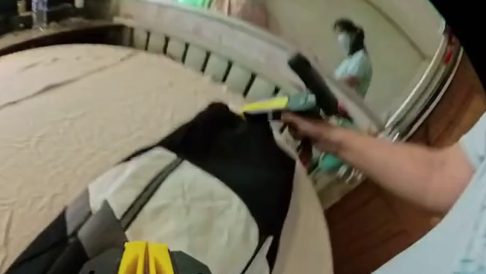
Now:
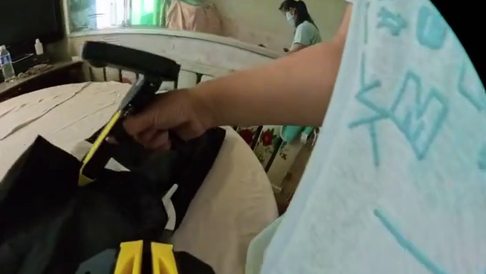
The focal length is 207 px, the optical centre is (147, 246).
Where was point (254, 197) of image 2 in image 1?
[318, 254]
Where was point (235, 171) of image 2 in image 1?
[304, 218]
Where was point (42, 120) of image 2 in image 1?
[81, 85]
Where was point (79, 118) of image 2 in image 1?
[130, 94]
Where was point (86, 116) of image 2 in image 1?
[139, 94]
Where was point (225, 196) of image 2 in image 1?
[297, 250]
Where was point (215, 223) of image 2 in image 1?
out of view
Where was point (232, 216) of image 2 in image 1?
out of view
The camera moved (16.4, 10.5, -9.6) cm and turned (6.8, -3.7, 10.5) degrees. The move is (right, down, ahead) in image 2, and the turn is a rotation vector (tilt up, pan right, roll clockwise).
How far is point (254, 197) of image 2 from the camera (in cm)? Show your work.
Same point in image 1: (318, 254)
Lens distortion: too large to triangulate
Depth ≈ 45.5 cm
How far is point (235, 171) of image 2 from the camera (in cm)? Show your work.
Same point in image 1: (304, 218)
Lens distortion: too large to triangulate
Depth ≈ 50.2 cm
